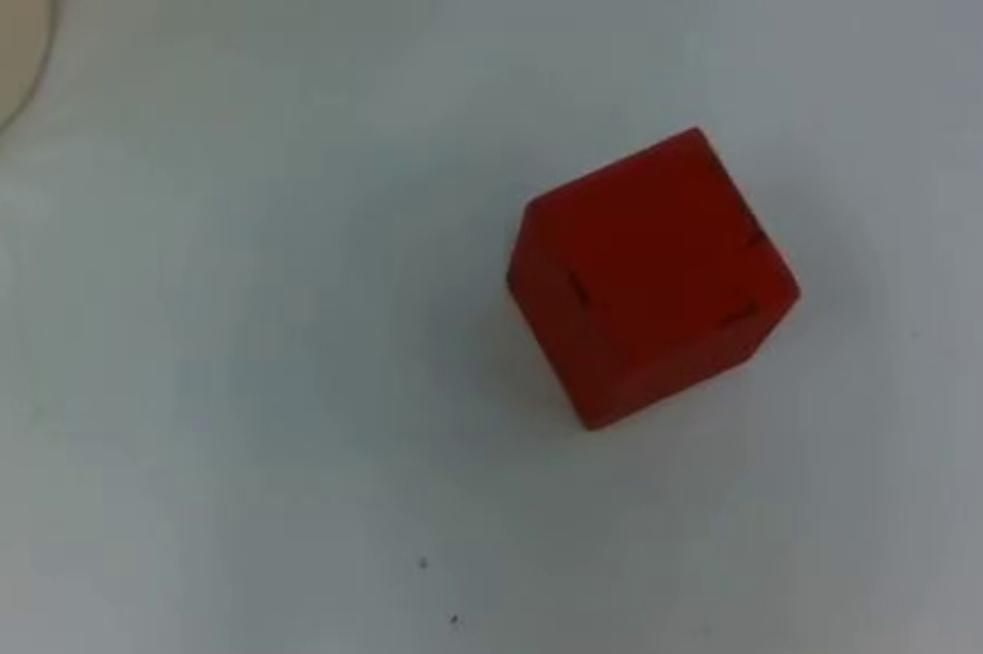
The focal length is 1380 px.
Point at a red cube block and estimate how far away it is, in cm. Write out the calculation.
Position in the image: (648, 275)
Edge pixels: (531, 333), (757, 220)
Size in pixels = sqrt((757 - 531)^2 + (333 - 220)^2) = 253 px
Real size ≈ 6.7 cm
Depth = focal length * real size / size in pixels = 1380 * 6.7 / 253 = 36.5 cm
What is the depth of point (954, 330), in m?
0.386
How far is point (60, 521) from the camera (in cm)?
37.3
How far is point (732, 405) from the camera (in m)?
0.380
